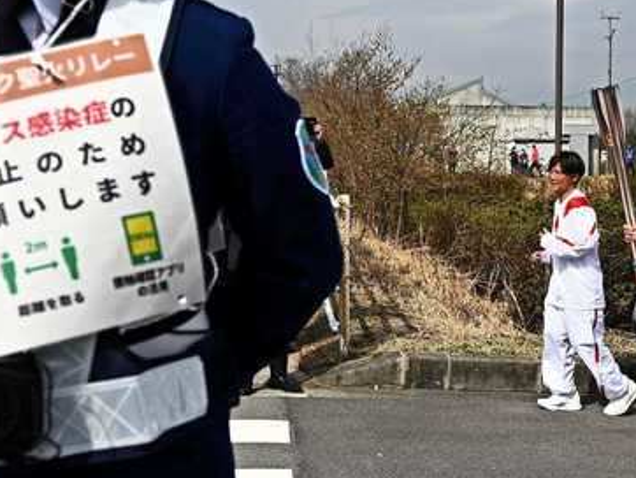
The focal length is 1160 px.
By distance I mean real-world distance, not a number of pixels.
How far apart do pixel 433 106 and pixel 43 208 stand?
1490cm

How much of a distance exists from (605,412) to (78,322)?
23.5ft

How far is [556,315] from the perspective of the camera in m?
8.24

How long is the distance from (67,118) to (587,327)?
6866mm

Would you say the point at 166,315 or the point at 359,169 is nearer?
the point at 166,315

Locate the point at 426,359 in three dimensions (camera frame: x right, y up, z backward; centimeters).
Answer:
(85, -95, -910)

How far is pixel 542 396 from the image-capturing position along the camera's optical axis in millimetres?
8908

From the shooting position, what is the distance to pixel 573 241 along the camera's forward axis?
26.2ft

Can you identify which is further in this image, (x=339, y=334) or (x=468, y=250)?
(x=468, y=250)

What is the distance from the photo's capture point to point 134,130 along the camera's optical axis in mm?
1641

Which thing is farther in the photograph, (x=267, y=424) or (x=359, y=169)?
(x=359, y=169)

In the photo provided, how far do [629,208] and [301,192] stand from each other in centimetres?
532

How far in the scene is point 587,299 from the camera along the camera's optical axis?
808 centimetres

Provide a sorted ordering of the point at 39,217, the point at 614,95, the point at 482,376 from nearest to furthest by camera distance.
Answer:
the point at 39,217
the point at 614,95
the point at 482,376

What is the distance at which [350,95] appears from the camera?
1644 cm

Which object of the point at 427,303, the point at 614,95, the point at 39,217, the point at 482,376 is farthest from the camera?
the point at 427,303

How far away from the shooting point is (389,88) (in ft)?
53.3

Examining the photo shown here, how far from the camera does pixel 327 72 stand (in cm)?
1744

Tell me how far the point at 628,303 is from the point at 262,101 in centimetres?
934

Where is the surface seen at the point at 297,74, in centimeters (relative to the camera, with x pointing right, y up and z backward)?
(-32, 264, -1870)

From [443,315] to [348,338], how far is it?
59.8 inches

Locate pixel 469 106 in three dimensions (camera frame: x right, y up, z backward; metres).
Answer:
(2.45, 2.14, -18.48)

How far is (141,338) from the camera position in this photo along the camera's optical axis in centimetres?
167
